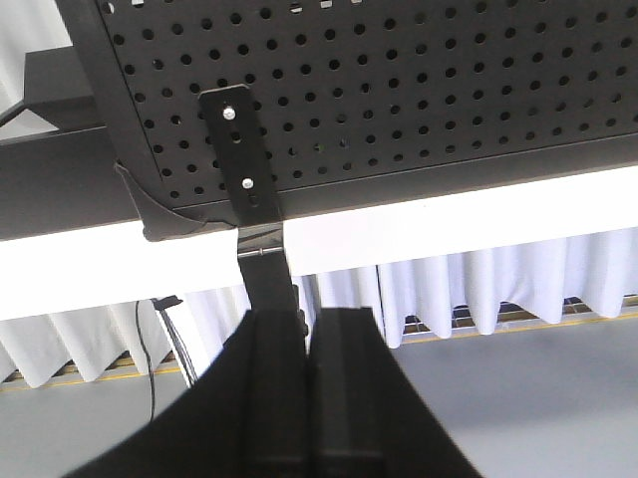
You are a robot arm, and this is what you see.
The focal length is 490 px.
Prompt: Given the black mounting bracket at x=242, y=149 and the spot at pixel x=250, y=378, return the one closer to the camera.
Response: the spot at pixel x=250, y=378

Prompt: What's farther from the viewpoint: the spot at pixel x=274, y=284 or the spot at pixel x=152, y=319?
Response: the spot at pixel x=152, y=319

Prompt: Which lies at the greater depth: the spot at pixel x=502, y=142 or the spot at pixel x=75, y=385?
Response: the spot at pixel x=75, y=385

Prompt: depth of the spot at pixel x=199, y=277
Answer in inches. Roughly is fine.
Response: 13 inches

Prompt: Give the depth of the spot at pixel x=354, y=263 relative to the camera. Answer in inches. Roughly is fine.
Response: 13 inches

